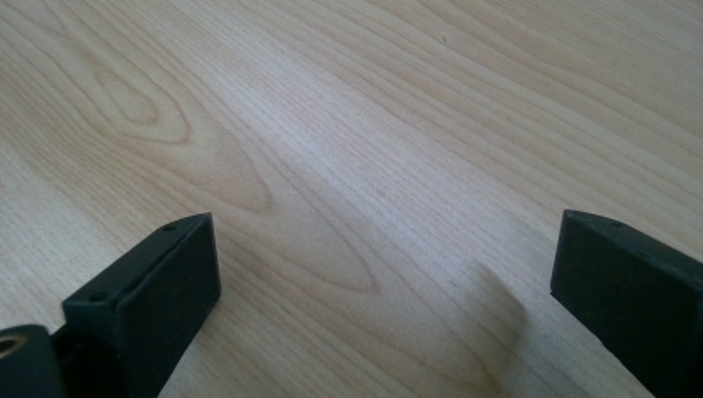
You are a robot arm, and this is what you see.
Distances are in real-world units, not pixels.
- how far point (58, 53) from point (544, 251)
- 18.0 cm
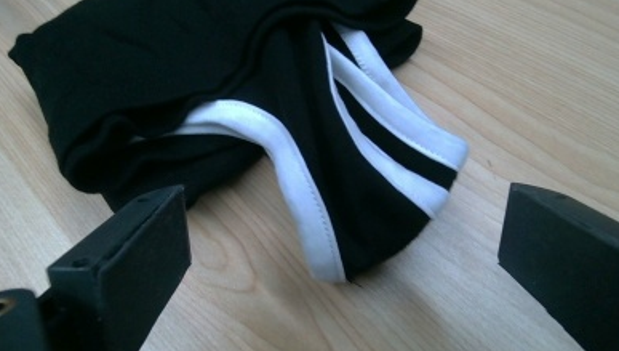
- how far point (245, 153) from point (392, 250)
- 6.6 cm
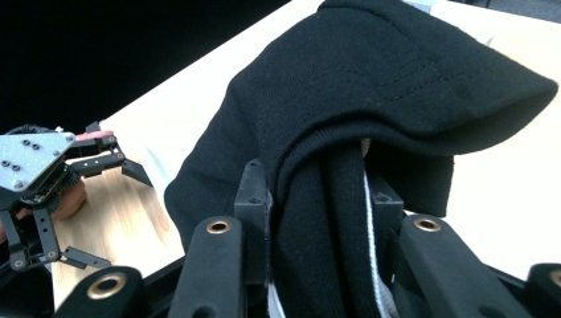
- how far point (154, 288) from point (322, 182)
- 4.5 cm
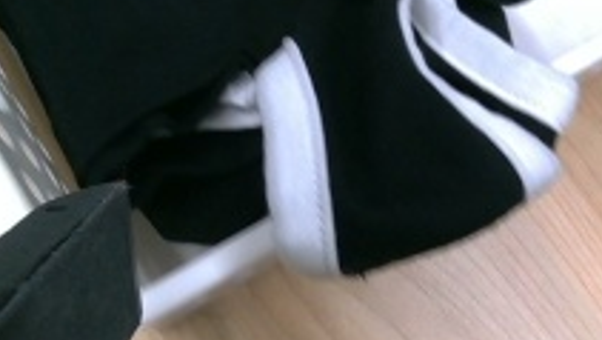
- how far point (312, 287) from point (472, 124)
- 9.5 cm
